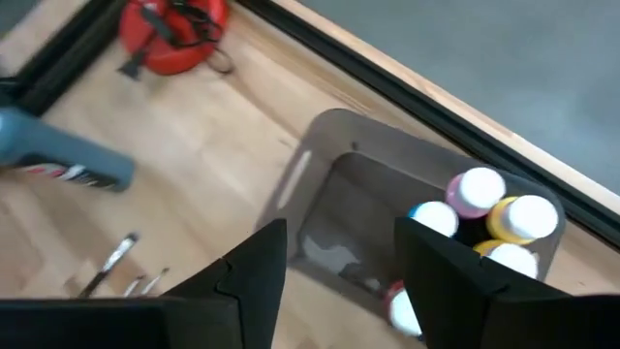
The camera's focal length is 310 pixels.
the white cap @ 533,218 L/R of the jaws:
Right
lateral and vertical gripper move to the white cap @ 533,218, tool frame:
Right: 12.3 cm, down: 3.7 cm
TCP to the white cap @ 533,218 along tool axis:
7.5 cm
